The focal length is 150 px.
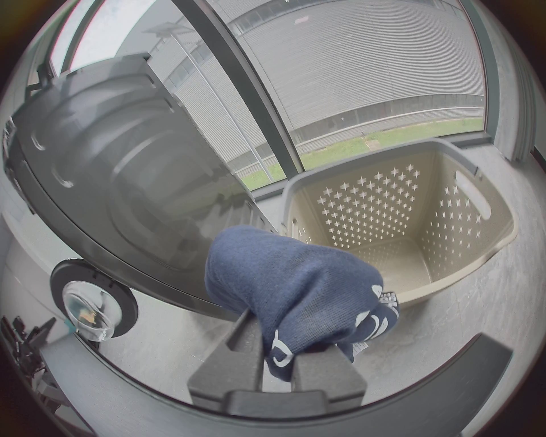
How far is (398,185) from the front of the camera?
0.284m

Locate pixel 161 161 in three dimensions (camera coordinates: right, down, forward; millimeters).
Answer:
(-226, -115, 243)

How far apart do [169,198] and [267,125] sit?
49.0 centimetres

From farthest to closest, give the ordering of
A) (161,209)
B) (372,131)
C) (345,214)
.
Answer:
(372,131) > (345,214) > (161,209)

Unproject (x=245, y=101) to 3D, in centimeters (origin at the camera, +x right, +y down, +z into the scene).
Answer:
(-11.1, -46.3, 48.4)

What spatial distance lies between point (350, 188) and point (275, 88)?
57.9 cm

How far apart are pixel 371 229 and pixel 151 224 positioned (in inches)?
21.89

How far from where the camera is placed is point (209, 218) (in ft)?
1.101

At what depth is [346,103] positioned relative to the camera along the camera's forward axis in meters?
0.533

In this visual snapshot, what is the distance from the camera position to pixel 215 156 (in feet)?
1.276

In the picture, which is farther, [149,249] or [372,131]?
[372,131]

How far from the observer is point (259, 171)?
886mm

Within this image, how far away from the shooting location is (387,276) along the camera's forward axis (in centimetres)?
37.4

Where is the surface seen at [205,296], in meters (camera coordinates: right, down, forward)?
(-0.144, 0.167, 0.274)

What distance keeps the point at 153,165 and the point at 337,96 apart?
2.446ft

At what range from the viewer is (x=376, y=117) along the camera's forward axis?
54.7 centimetres

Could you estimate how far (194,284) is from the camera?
260 millimetres

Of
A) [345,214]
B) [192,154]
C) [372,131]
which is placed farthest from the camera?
[372,131]

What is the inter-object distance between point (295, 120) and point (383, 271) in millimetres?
734

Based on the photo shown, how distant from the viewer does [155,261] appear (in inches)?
8.03

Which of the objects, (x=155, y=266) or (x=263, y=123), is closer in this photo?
(x=155, y=266)

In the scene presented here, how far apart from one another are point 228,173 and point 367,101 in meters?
0.711

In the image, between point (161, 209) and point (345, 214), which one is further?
point (345, 214)
